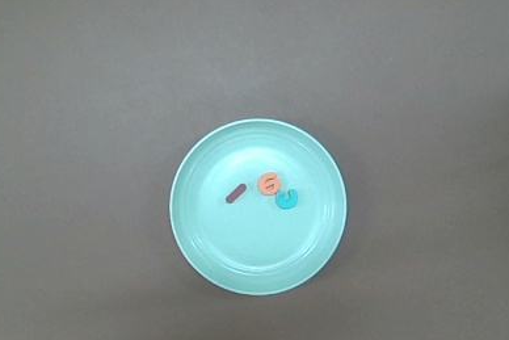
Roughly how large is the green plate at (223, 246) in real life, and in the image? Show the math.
Actual size: about 19.8 cm
Opposite edges: (169, 206), (346, 206)
Size in pixels = 346 - 169 = 177 px
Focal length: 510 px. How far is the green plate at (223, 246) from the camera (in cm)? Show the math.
Distance = focal length * actual size / size in pixels = 510 * 19.8 / 177 = 57.1 cm
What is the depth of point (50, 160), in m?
0.583
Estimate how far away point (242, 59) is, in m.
0.575
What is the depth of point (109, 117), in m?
0.579
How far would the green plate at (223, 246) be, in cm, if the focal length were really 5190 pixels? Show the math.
Distance = focal length * actual size / size in pixels = 5190 * 19.8 / 177 = 580.6 cm
